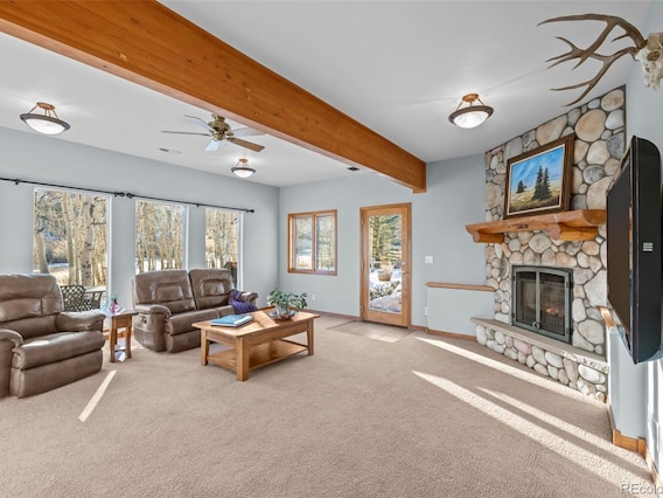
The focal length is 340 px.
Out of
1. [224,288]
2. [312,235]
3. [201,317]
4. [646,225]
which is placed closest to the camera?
[646,225]

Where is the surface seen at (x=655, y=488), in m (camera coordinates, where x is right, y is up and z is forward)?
(1.81, -1.34, 1.98)

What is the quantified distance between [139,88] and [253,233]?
438 cm

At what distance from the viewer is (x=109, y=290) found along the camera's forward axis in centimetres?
494

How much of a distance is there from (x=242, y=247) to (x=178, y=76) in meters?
5.06

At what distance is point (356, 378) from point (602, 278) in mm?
2485

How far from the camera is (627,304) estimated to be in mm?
1477

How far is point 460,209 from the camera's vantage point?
529 cm

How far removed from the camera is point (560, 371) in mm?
3467

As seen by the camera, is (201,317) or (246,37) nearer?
(246,37)

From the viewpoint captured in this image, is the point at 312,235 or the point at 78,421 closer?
the point at 78,421

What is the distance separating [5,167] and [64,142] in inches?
28.6

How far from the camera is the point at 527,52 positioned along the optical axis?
2460mm

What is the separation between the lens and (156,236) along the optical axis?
5.56 m

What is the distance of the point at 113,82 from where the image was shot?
2.82 metres

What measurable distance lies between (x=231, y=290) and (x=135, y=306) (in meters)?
1.45

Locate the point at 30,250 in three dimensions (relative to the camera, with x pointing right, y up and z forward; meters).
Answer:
(-3.79, -0.02, 4.23)

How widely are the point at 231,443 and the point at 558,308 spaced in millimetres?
3465

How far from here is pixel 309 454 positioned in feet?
7.32

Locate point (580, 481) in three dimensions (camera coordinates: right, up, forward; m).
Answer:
(1.44, -1.34, 2.04)

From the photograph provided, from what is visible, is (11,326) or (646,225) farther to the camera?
(11,326)

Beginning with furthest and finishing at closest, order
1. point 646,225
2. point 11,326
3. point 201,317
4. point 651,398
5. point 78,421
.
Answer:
point 201,317, point 11,326, point 78,421, point 651,398, point 646,225

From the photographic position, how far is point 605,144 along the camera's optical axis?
3197 millimetres
